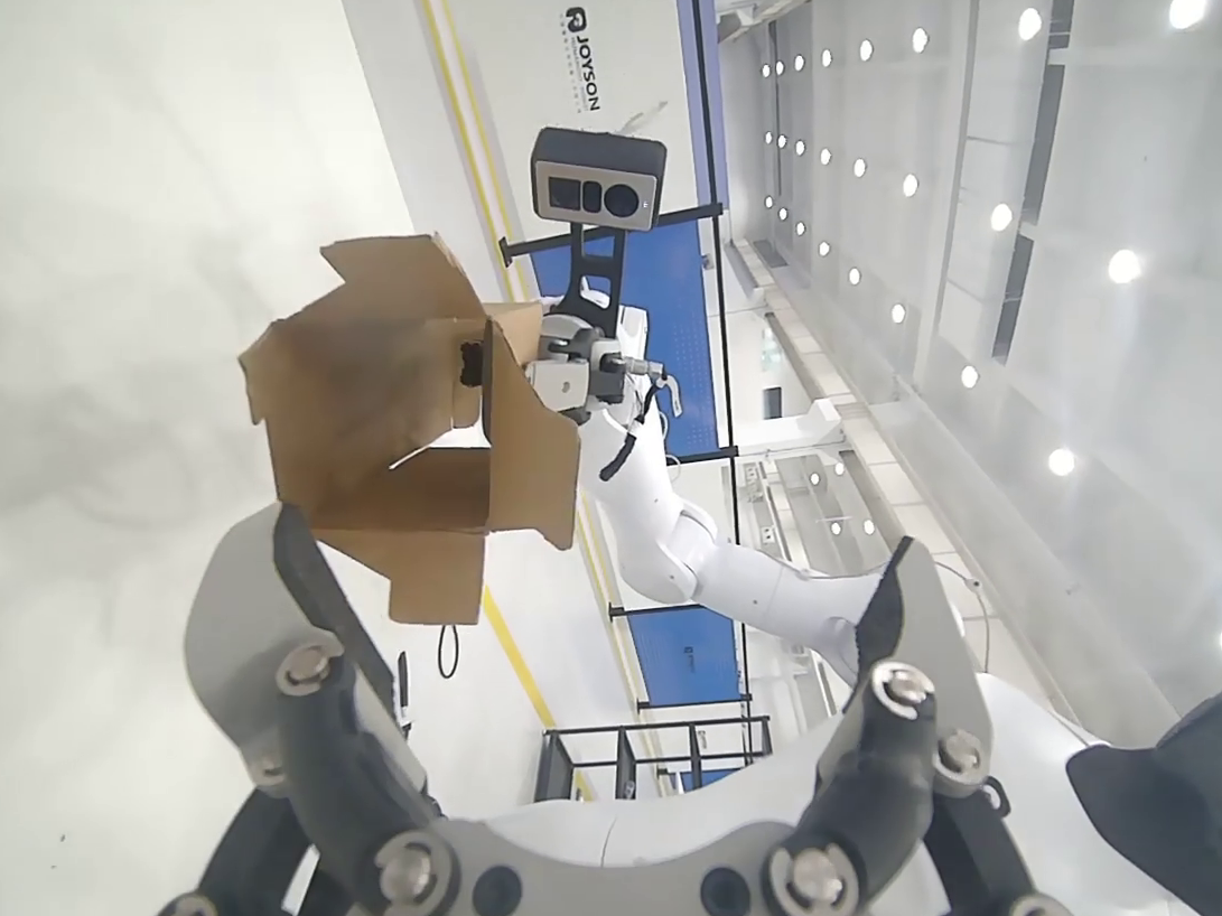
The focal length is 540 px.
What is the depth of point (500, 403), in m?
0.177
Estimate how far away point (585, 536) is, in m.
3.948
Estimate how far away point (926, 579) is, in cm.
10.3
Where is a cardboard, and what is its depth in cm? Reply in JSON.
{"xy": [354, 382], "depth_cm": 22.3}
